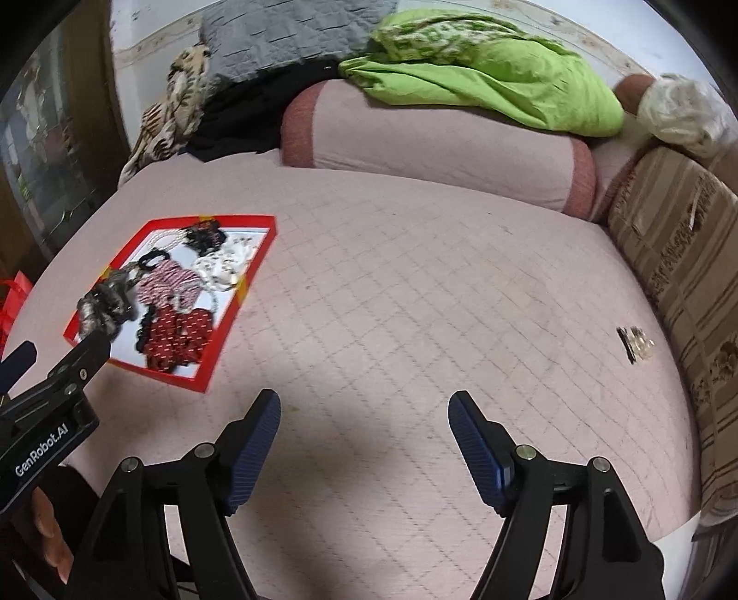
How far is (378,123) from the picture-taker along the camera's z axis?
51.4cm

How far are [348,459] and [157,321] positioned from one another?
0.237 m

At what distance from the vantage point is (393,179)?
0.544 m

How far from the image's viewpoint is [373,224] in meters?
0.425

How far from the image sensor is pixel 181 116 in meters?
0.543

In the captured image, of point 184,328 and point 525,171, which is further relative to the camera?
point 525,171

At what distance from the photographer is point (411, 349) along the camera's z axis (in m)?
0.291

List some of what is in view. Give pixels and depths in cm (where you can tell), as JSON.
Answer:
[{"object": "small clip", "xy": [636, 344]}, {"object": "pink bolster", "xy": [438, 138], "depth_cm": 51.2}, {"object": "striped sofa cushion", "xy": [682, 258]}, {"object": "green blanket", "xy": [485, 74]}, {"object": "tray", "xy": [230, 318], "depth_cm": 28.5}]

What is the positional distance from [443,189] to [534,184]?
241 millimetres

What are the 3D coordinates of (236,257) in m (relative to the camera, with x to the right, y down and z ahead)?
(-0.148, -0.071, 0.298)

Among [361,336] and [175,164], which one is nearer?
[361,336]

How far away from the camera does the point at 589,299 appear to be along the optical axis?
350 mm

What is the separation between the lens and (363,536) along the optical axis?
174 millimetres

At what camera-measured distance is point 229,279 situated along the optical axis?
11.95 inches

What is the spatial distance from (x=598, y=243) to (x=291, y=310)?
66.3 centimetres

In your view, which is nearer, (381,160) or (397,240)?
(397,240)

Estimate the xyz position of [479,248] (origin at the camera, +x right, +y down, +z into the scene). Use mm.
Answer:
(178, -109, 405)

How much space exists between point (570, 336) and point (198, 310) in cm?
45.0
